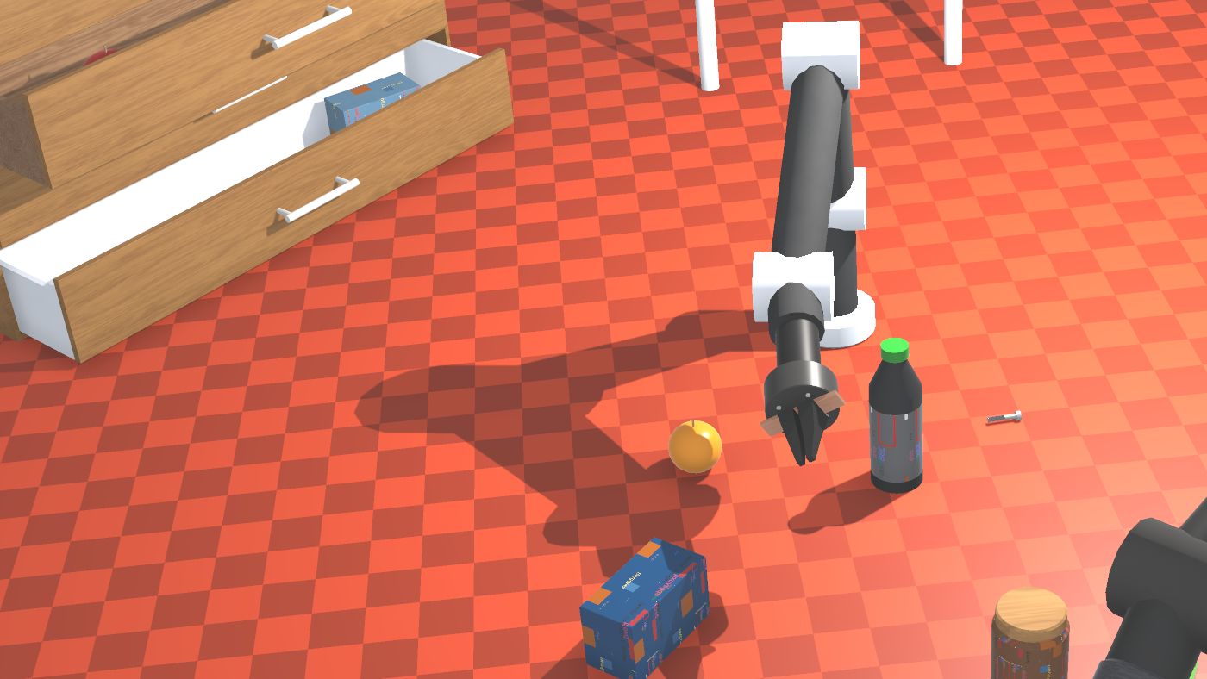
- measured depth of the bottle at 896,421: 2.2 metres
- depth of the jar at 1029,636: 1.8 metres
- nearest pick (the box at 645,610, the bolt at 1014,415): the box
- foreground pick, pixel 65,4 vs pixel 772,404: pixel 772,404
- sensor-to-pixel 473,416 distance: 2.4 metres
- measured depth of pixel 1104,156: 2.8 metres
- pixel 794,245 depth (from camera): 2.1 metres
- camera range to pixel 249,202: 2.7 metres
